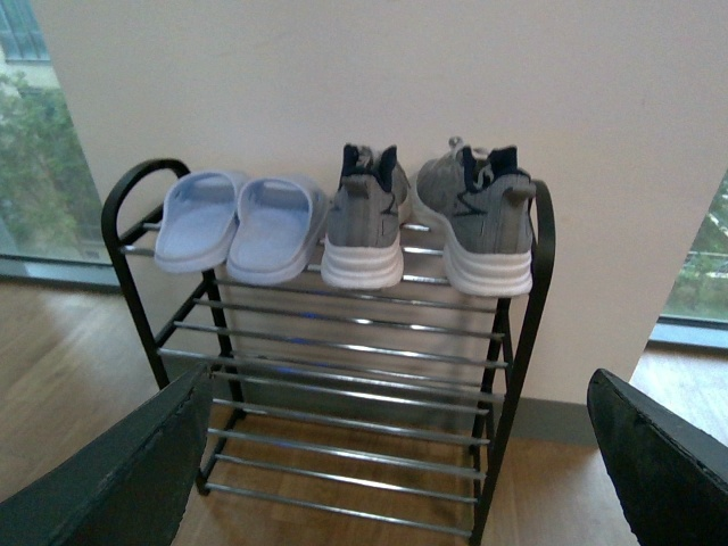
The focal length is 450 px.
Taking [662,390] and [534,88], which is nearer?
[534,88]

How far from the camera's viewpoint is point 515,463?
2.972 ft

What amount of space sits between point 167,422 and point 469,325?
0.684m

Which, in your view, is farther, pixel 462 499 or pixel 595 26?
pixel 462 499

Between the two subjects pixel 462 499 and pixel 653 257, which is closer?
pixel 653 257

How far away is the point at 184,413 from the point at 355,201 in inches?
13.82

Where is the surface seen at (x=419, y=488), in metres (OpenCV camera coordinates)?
(0.105, 0.403, 0.862)

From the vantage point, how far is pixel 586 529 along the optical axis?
0.784 metres

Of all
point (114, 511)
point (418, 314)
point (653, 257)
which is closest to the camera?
point (114, 511)

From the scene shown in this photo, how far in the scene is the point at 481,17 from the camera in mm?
464

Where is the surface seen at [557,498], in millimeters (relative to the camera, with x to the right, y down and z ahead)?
(360, 411, 836)

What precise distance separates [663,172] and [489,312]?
281 mm

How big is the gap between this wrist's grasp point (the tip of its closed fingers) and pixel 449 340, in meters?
0.665

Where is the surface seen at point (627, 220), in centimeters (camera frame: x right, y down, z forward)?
(32.5, -7.2, 55.6)

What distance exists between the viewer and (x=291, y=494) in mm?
872

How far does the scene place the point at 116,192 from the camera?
49.7cm

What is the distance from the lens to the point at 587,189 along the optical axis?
542 mm

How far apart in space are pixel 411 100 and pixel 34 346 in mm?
1345

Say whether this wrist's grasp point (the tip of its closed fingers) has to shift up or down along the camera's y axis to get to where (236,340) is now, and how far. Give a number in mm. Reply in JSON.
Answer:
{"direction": "down", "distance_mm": 91}

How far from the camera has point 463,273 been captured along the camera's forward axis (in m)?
0.427

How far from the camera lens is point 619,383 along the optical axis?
0.296 feet

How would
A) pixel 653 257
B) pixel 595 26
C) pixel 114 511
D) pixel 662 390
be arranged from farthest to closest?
pixel 662 390 → pixel 653 257 → pixel 595 26 → pixel 114 511

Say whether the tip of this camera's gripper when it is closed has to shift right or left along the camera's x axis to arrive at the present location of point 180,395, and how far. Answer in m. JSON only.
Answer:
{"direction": "left", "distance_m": 0.042}

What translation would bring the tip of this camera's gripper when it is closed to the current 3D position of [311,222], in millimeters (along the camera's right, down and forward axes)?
(-65, -83, 388)

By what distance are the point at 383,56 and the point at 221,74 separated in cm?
19.7

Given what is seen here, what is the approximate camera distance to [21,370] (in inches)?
48.29

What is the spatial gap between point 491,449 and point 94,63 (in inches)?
27.56
